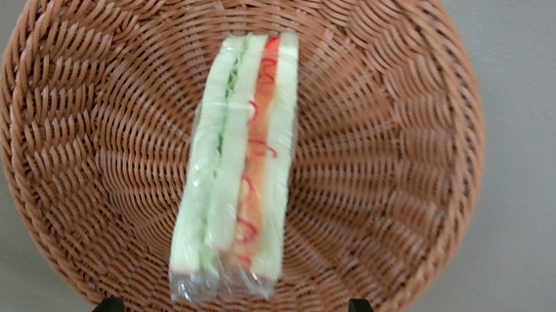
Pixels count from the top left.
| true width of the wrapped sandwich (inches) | 1.9 |
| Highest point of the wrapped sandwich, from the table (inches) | 5.3 |
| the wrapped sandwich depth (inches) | 6.5 |
